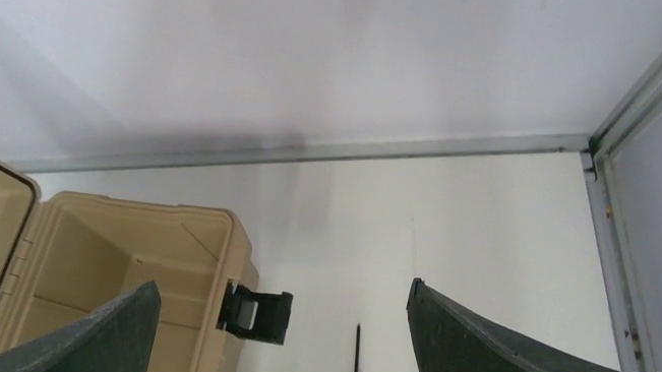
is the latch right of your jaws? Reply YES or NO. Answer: NO
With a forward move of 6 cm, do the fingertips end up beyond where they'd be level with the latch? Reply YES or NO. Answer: NO
